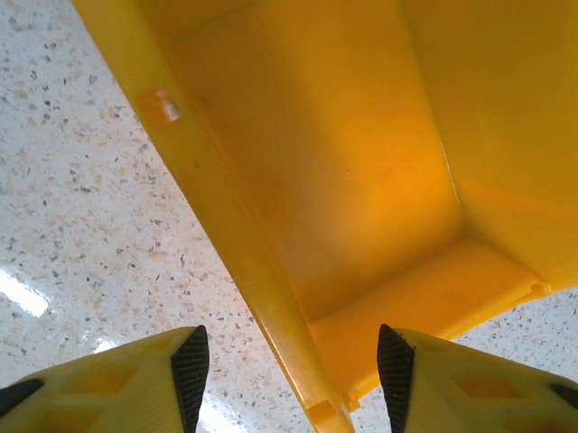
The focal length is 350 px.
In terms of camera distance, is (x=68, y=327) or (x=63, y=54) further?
(x=68, y=327)

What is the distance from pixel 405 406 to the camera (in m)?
0.07

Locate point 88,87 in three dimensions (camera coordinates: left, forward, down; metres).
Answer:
(0.076, 0.132, -0.048)

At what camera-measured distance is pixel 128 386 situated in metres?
0.06

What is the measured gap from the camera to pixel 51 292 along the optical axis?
147 millimetres

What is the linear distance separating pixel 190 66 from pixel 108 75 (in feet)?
0.10

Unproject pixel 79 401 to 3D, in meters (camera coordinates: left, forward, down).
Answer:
(0.034, 0.057, 0.031)

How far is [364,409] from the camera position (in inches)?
8.05

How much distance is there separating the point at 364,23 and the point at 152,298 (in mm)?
152

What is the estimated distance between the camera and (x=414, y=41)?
0.15 meters

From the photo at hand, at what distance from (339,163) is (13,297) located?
0.15 metres

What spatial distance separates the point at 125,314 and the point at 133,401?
112mm

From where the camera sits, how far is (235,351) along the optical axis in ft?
0.57

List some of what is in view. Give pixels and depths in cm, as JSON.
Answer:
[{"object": "yellow-orange bin", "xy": [361, 180], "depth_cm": 16.7}]

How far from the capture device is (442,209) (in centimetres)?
18.2

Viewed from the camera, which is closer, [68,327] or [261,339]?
[68,327]

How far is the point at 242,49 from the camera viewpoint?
140mm

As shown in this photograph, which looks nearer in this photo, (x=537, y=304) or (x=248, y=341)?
(x=248, y=341)
